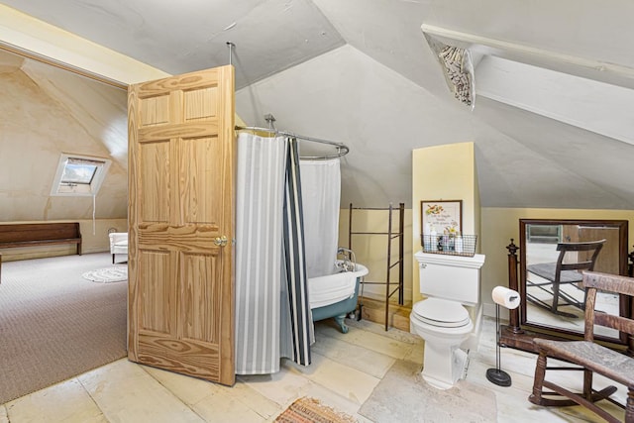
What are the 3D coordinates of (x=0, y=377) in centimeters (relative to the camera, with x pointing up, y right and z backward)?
(-111, -211, -179)

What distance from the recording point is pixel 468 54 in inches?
49.6

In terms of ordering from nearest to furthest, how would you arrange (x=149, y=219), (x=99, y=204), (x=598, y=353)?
(x=598, y=353)
(x=149, y=219)
(x=99, y=204)

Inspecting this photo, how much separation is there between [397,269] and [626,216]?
206 centimetres

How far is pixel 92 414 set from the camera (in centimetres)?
153

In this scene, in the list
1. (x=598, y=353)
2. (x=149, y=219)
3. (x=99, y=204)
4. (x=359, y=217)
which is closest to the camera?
(x=598, y=353)

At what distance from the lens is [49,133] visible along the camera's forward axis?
4141 mm

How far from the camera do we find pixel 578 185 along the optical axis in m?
2.23

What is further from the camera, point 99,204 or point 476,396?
point 99,204

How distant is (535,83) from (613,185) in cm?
128

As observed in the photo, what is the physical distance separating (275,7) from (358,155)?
5.20 ft

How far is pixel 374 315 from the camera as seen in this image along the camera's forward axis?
9.30ft

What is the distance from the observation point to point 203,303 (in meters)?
1.86

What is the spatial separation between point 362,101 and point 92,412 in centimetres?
281

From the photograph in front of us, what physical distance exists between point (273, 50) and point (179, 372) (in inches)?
96.8

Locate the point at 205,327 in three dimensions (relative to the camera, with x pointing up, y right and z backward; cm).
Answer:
(-79, -76, -185)

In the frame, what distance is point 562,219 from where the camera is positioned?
7.77ft

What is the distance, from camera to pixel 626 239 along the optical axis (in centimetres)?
211

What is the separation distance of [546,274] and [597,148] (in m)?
1.18

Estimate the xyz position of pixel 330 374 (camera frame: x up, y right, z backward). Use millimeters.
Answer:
(-1170, 96, -1928)

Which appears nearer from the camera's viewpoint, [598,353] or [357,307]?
[598,353]

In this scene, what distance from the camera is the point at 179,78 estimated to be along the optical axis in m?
1.91

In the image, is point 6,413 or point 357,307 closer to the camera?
point 6,413
